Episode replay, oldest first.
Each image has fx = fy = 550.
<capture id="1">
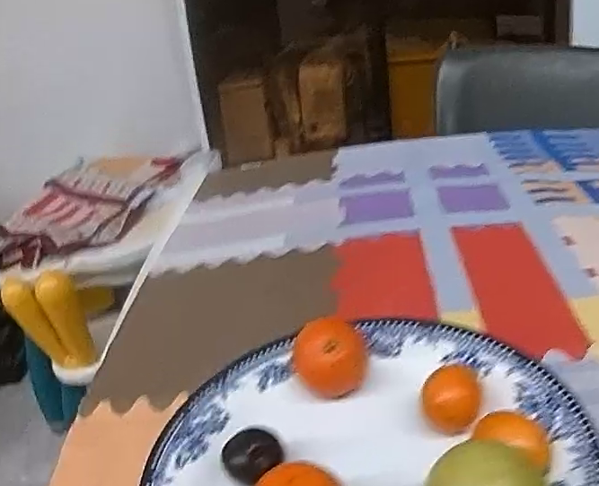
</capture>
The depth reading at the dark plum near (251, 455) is 23cm.
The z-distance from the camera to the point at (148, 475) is 25cm.
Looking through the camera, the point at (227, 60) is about 133cm away.
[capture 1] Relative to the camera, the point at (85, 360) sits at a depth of 123cm.
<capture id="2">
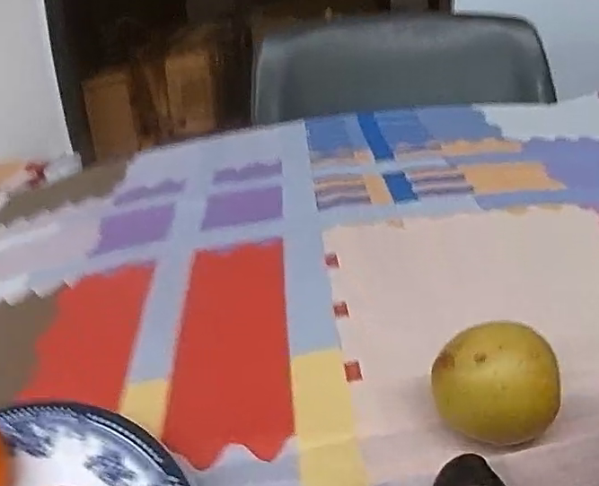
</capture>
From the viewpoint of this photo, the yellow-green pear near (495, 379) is 17cm away.
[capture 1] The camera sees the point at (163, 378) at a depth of 34cm.
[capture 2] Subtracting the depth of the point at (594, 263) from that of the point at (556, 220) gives 5cm.
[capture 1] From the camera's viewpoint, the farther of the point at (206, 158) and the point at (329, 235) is the point at (206, 158).
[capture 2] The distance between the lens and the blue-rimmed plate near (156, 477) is 19cm.
